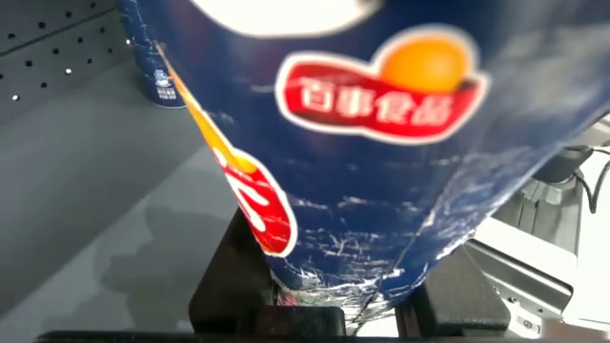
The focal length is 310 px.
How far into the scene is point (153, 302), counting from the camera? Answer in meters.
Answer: I'd estimate 0.217 meters.
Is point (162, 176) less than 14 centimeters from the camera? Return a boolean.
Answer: False
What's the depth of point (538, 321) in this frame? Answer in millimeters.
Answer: The depth is 356 millimeters.
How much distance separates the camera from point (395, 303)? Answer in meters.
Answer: Close to 0.082 meters.
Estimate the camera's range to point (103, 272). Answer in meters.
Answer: Looks like 0.220 meters.
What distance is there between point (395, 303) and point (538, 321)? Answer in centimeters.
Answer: 39.2 centimeters
